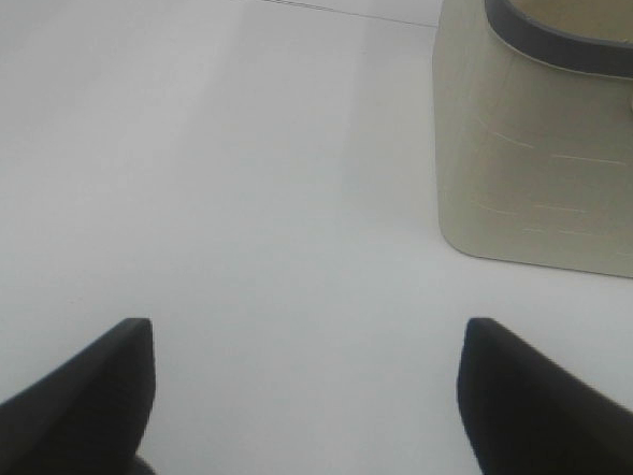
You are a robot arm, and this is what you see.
[request] Compute the depth of the spot at (258, 178) in camera coordinates. Measure in mm. Roughly is fine.
[reply] About 499mm from the camera.
[request] Give the depth of the beige bin seen at (533, 160) relative to the camera. Measure in mm. Roughly is fine.
[reply] Somewhere near 353mm.
[request] Between the spot at (495, 144) and the spot at (22, 198), which is at greater depth?
[reply] My answer is the spot at (22, 198).
[request] distance camera the spot at (53, 152)
Measure in mm. Roughly is fine.
[reply] The depth is 503mm.
[request] Which is farther from the spot the photo was taken from, the spot at (297, 344) or the spot at (417, 91)?
[reply] The spot at (417, 91) is more distant.
